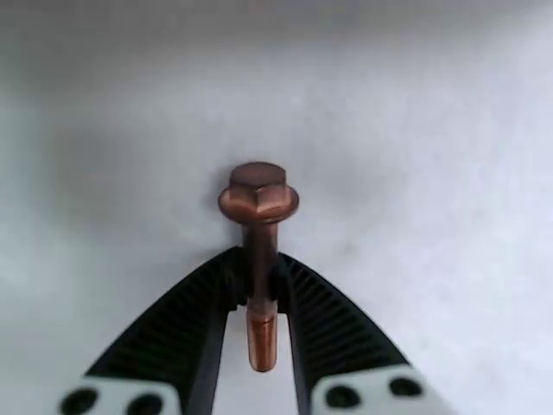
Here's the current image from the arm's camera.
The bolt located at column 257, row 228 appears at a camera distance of 11 cm.
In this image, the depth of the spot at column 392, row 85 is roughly 10 cm.
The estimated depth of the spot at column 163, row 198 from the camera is 12 cm.
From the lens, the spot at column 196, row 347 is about 9 cm away.
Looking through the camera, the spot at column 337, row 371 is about 8 cm away.
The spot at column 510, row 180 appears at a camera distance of 11 cm.
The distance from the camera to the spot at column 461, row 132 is 10 cm.
